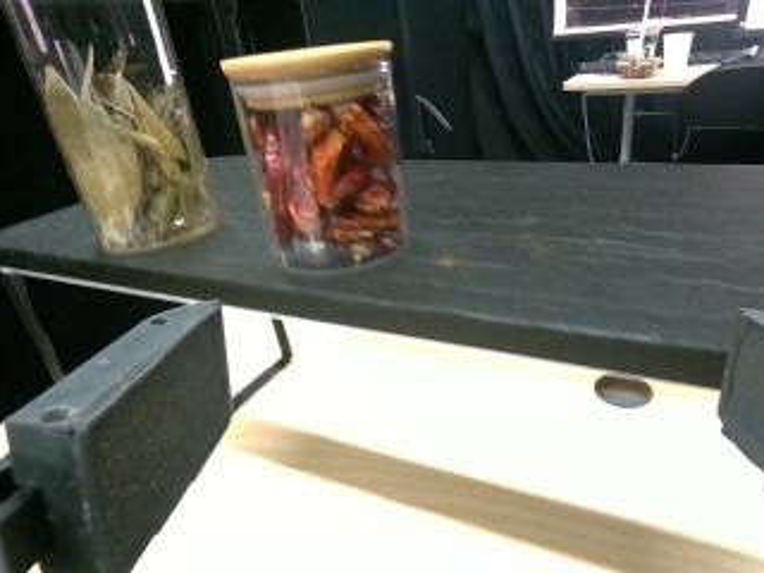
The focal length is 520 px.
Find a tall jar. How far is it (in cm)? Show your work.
Location: (91, 41)
Endpoints: (53, 132), (183, 94)
Span in the image = √((183 - 53)² + (132 - 94)²) = 135 px
Actual span ≈ 6.2 cm
Depth = focal length × actual span / span in the image = 520 × 6.2 / 135 = 23.9 cm
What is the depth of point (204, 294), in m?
0.234
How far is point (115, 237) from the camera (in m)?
0.263
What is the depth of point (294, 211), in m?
0.211
